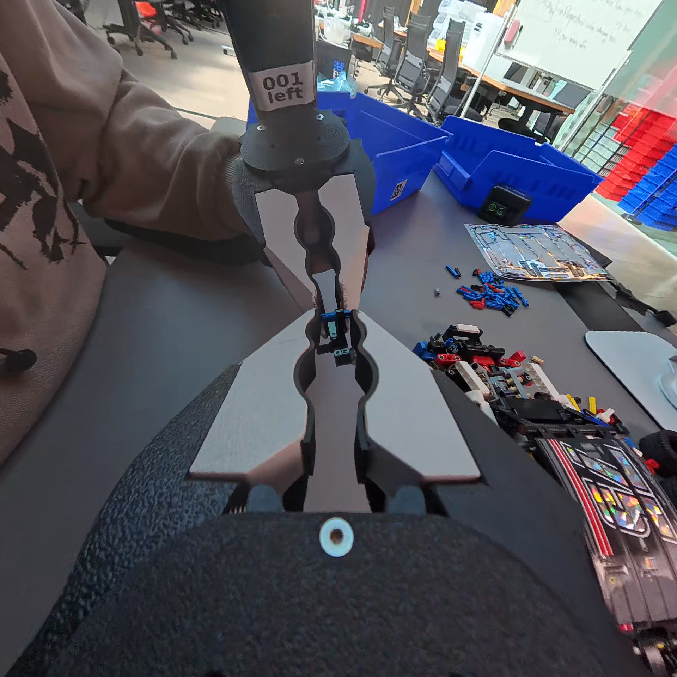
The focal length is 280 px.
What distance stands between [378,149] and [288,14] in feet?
1.691

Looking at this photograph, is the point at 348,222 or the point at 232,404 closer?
the point at 232,404

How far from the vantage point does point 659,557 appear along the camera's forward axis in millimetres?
142

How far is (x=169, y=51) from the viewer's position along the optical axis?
11.224 ft

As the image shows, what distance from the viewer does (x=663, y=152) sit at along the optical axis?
358.2cm

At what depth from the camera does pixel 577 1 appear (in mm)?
1929

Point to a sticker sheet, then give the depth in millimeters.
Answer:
(530,252), 471 millimeters

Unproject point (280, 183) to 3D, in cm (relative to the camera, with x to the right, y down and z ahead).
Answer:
(-3.8, -10.1, 18.6)

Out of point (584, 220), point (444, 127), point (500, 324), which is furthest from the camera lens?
point (584, 220)

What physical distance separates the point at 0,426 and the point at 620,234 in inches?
177.24

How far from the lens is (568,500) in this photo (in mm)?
143

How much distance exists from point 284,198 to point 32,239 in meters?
0.178

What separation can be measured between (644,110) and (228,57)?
17.645 ft

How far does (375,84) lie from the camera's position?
14.402ft

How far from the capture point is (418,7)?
469.5cm

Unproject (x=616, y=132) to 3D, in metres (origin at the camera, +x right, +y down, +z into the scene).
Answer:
(3.759, -2.778, 3.835)

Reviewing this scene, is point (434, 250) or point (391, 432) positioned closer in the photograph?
point (391, 432)

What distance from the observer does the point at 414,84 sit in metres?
3.594
